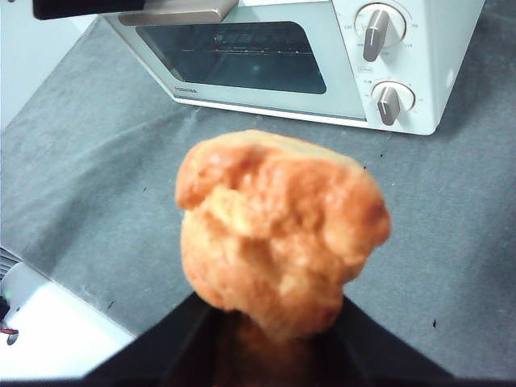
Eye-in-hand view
Prompt: I'm wondering whether the orange-tan bread located at column 278, row 229 is less wide than 3 cm. (Y/N)
Response: N

Prompt: From the camera, how far is the oven located at column 322, row 49? Answer in cm. Number only.
Response: 31.1

Prompt: Of the grey table mat located at column 97, row 160 and the orange-tan bread located at column 278, row 229, which one is farther from the camera?
Response: grey table mat

